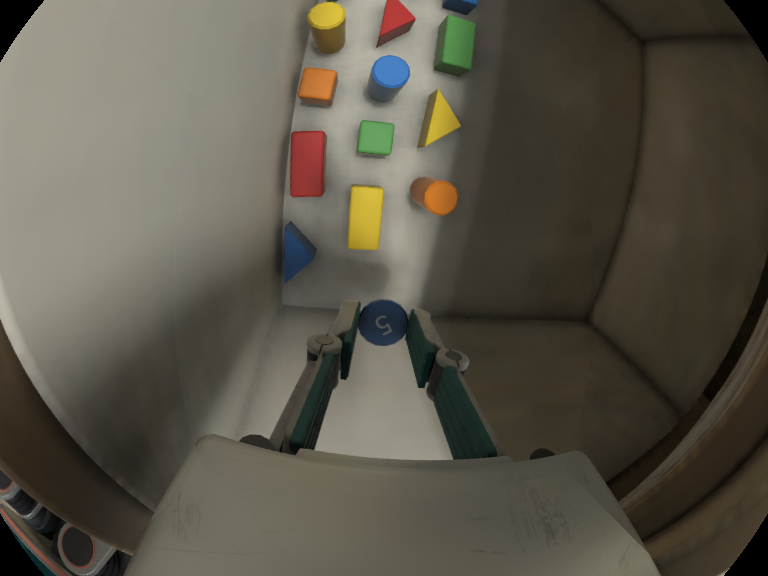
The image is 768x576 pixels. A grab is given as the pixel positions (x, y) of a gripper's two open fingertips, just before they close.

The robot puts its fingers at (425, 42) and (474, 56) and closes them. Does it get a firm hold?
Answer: Yes

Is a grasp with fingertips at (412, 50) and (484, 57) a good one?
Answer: Yes

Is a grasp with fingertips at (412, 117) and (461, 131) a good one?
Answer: Yes

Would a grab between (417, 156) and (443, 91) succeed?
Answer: Yes

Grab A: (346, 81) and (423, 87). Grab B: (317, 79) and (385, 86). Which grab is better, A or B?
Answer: A

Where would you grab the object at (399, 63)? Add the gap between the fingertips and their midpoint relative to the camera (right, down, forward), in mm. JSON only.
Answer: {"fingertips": [[358, 71], [412, 93]], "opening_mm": 51, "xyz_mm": [1, -176, 182]}

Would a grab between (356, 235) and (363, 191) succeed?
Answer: No

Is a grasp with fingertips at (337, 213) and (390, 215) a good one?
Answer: Yes

